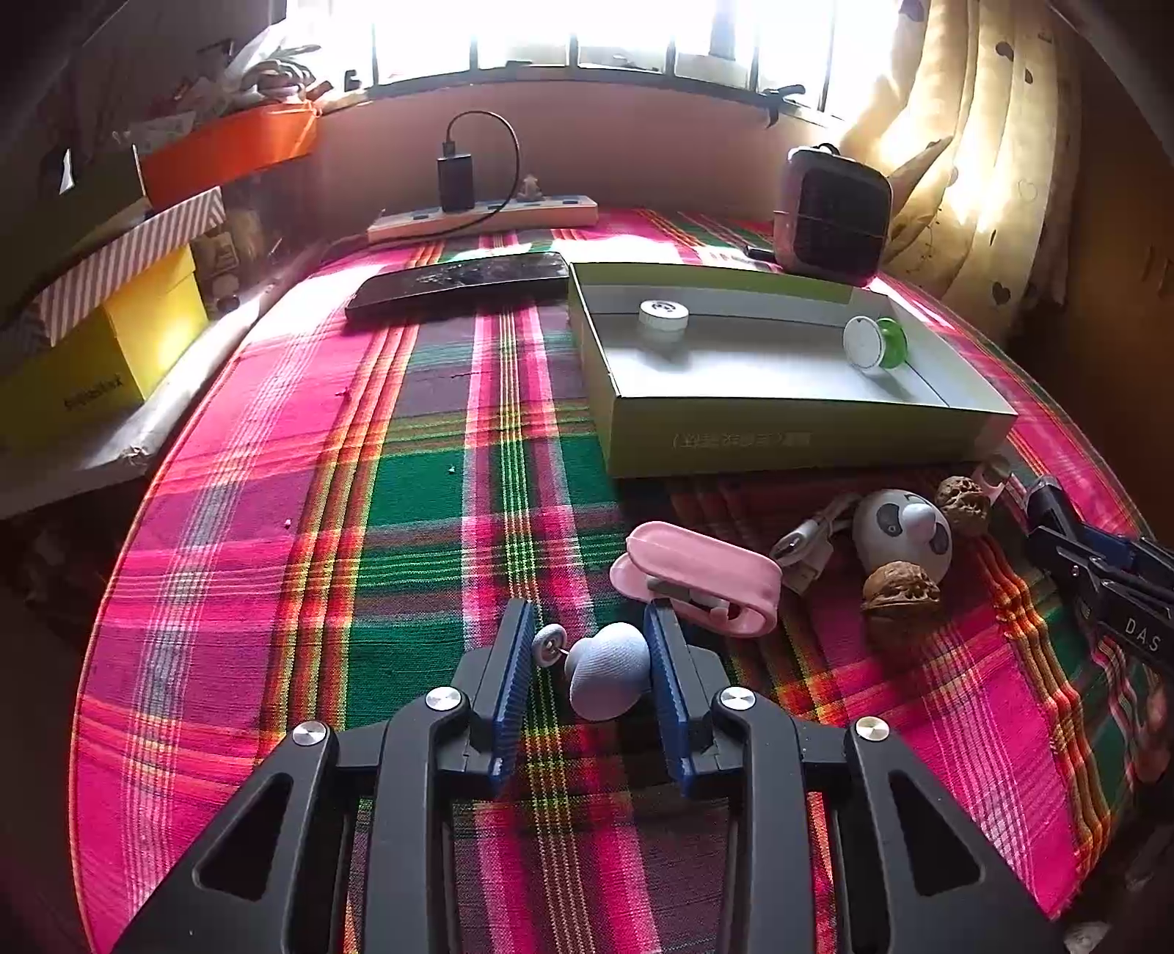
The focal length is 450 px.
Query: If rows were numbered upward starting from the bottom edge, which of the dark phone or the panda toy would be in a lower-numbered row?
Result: the panda toy
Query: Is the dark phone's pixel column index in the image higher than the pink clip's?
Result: no
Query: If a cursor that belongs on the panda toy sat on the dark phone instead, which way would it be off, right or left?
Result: left
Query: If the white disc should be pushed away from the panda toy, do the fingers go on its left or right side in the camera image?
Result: right
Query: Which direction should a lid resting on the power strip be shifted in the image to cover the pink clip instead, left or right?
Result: right
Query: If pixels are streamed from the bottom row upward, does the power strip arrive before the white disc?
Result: no
